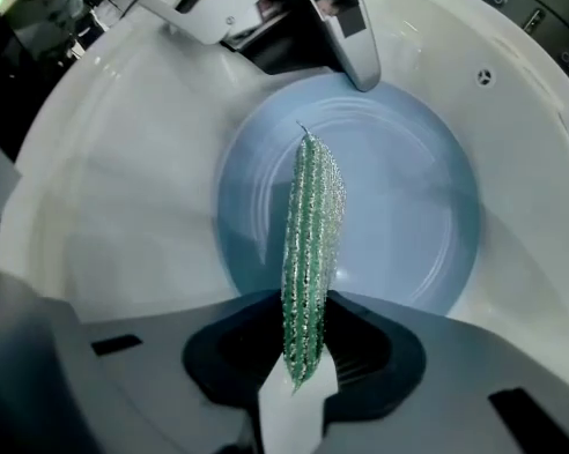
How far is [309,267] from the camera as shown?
8.4cm

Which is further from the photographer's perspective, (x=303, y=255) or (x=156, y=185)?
(x=156, y=185)

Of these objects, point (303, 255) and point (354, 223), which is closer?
point (303, 255)

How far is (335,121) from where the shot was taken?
0.14 meters

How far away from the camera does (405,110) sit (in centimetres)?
12.6

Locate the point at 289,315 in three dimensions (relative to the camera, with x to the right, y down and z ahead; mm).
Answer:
(2, 45, 85)

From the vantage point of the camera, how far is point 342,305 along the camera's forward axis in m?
0.08

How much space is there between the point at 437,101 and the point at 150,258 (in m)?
0.36

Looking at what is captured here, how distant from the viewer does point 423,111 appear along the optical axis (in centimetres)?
12.1

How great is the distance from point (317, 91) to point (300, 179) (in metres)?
0.11

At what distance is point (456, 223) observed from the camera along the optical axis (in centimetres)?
13.2

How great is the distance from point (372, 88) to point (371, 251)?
0.483ft

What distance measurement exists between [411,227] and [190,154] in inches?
8.83

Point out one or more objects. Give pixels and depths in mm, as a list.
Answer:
- green scrubber [310,220]: 85 mm

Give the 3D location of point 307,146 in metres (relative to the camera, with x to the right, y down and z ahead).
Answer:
(0.012, -0.045, 0.090)

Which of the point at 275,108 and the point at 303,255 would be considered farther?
the point at 275,108

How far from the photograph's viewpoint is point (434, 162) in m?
0.13

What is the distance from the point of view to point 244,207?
0.15 m
